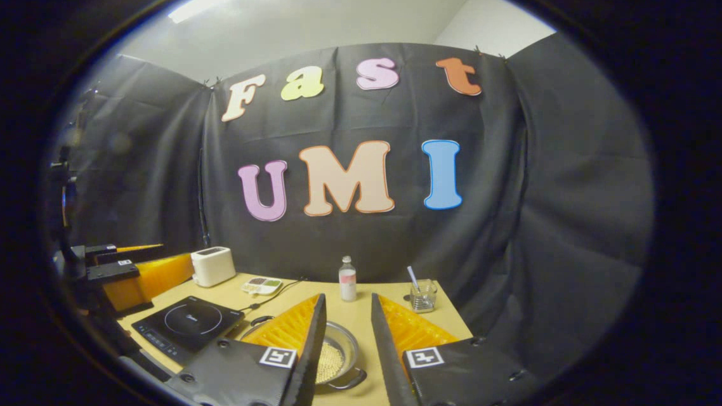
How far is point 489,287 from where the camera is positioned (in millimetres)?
759

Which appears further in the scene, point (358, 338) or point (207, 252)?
point (207, 252)

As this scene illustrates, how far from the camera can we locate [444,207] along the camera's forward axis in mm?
789

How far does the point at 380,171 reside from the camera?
0.81m

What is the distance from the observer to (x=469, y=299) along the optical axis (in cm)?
78.3

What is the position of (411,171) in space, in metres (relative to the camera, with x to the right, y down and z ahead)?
(0.203, -0.144, 0.800)

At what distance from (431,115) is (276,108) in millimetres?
713

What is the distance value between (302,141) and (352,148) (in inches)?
8.73

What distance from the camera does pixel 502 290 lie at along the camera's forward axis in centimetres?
73.4

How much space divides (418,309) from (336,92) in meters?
1.03

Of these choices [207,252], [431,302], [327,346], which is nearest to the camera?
[327,346]

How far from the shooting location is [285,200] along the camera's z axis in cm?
85.4

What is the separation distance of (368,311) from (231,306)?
510mm

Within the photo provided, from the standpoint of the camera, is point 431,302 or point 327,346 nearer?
point 327,346

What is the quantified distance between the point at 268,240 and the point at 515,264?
117.2 cm

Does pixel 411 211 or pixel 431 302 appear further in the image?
pixel 411 211

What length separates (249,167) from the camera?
85.9cm

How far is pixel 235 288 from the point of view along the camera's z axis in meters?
0.70

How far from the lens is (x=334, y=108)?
80.6cm

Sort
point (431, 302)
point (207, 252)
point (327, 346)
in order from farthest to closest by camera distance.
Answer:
point (207, 252) > point (431, 302) > point (327, 346)

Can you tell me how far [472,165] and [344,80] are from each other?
72.5 centimetres

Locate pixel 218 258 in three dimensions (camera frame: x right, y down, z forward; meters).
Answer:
(-0.634, 0.275, 0.726)

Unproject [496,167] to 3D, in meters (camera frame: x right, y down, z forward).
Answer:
(0.586, -0.178, 0.738)
